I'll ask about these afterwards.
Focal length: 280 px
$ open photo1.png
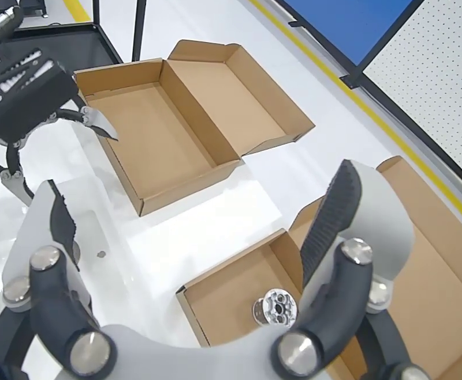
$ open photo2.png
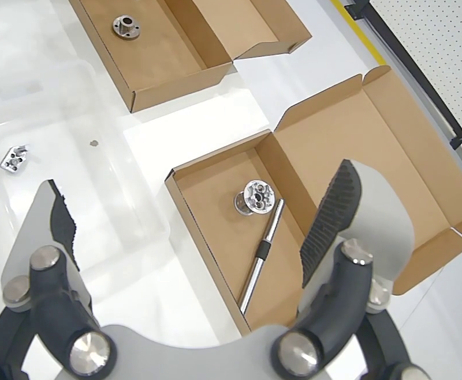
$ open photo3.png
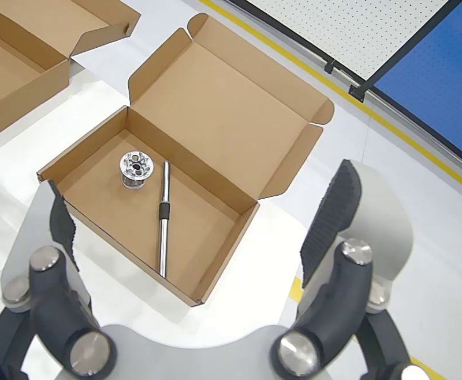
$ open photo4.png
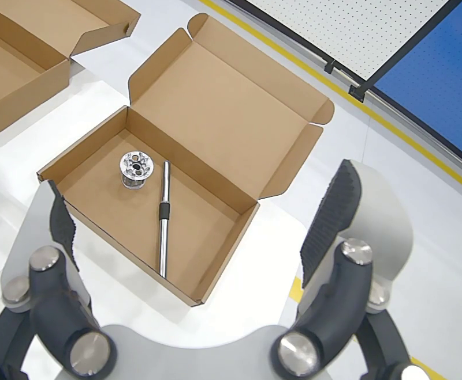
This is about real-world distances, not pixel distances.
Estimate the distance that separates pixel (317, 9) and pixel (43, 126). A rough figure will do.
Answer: 160 cm
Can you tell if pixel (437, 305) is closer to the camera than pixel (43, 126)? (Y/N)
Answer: N
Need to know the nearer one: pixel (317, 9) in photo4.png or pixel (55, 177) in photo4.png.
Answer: Pixel (55, 177) in photo4.png
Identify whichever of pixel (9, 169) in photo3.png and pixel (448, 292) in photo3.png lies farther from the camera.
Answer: Pixel (448, 292) in photo3.png
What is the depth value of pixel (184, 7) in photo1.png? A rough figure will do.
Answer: 153 cm
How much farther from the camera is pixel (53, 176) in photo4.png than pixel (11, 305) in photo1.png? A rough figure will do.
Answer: 35 cm
